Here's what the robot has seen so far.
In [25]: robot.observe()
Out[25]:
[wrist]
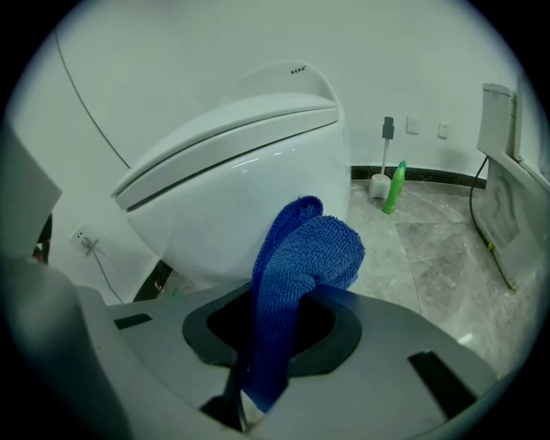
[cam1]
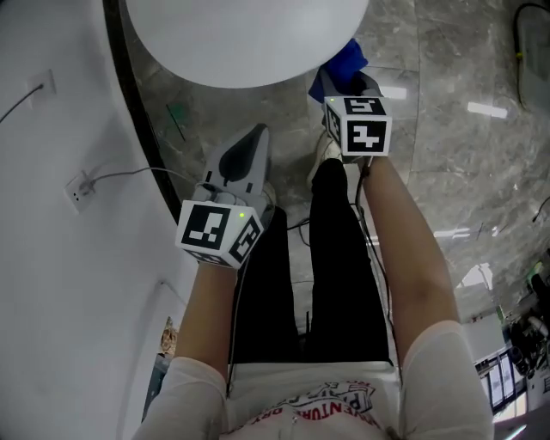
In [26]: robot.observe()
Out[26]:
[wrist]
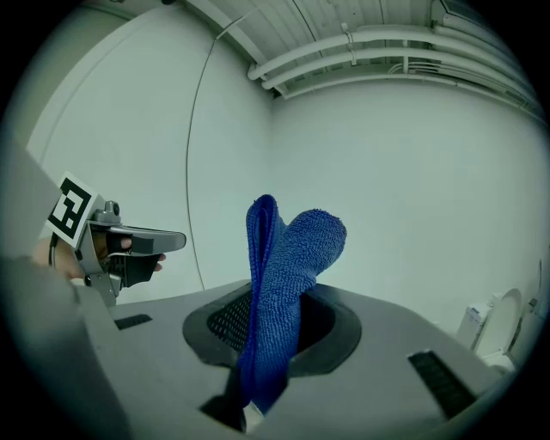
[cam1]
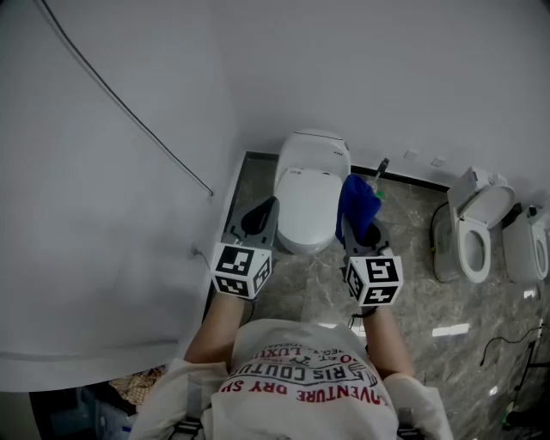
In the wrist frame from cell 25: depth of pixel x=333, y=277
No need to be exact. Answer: 8 cm
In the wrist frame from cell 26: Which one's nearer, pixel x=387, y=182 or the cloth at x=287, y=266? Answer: The cloth at x=287, y=266
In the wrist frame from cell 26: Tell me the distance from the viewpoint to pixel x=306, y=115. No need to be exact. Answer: 109 cm
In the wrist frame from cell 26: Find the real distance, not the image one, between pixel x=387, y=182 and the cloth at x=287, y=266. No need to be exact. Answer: 108 cm
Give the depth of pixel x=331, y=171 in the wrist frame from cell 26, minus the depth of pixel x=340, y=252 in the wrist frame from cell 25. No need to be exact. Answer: 89 cm
